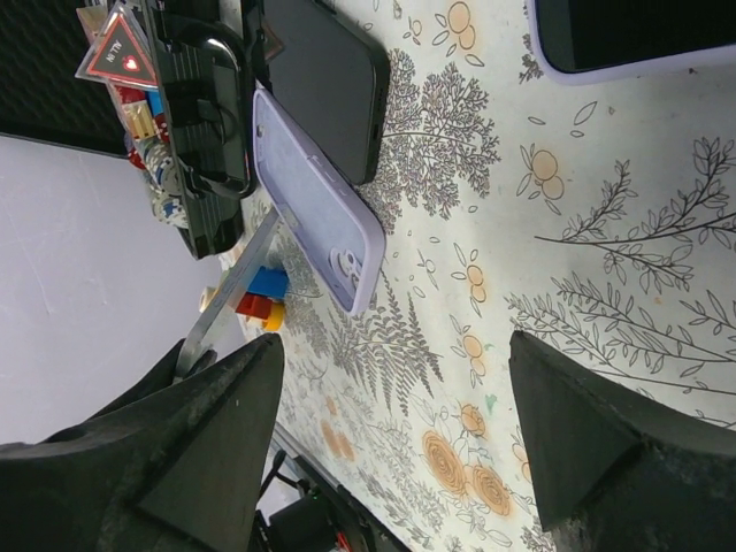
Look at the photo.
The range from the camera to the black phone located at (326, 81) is 24.7 centimeters.
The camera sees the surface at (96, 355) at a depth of 71.4 centimeters.
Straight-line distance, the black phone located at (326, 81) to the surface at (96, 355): 62.5 centimeters.
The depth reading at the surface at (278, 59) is 28.7 centimeters.
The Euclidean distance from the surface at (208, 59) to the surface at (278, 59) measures 11.8 centimeters.
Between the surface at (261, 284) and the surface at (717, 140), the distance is 36.0 centimeters.
